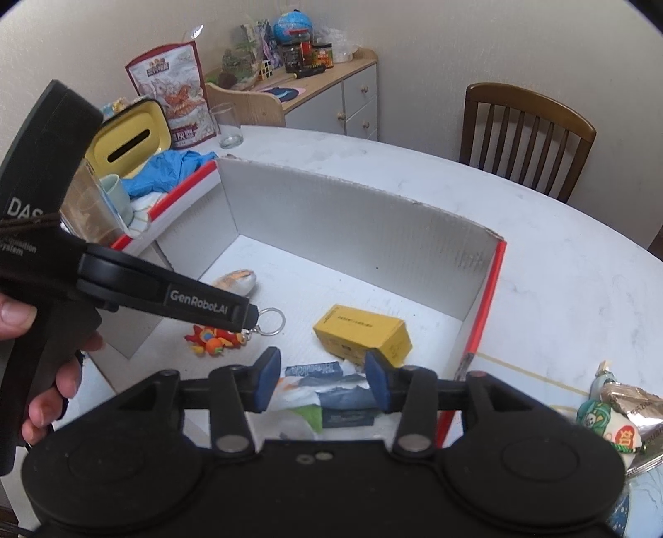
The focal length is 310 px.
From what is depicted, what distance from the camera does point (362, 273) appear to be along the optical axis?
295 mm

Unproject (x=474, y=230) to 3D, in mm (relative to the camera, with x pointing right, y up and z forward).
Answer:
(103, 36, 193)

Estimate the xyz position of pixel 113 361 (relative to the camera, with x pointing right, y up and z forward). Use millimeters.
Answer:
(-225, -83, 264)

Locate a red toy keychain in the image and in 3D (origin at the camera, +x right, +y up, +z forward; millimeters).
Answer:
(212, 338), at (-103, -51, 266)

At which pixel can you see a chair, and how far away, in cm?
(530, 105), 67.4 cm

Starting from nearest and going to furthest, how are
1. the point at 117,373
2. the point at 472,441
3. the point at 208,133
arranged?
the point at 472,441, the point at 117,373, the point at 208,133

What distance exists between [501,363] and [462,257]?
0.109m

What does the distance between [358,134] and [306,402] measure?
95.0 cm

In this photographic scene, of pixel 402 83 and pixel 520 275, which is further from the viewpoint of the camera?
pixel 402 83

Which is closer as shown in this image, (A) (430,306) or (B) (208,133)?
(A) (430,306)

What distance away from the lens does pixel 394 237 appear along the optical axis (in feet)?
0.796

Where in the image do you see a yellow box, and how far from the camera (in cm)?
[365, 336], 21.6 cm

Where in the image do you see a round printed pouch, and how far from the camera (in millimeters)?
[235, 279], 287 millimeters

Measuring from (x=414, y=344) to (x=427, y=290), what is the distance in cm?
4.9

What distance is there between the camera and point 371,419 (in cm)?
19.7

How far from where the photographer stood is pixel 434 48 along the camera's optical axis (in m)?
0.744

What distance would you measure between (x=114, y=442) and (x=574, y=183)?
1.170m

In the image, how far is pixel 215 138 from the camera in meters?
0.568

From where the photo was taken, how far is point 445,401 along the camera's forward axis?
8.4cm

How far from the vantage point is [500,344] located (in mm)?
249

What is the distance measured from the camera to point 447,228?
0.677ft
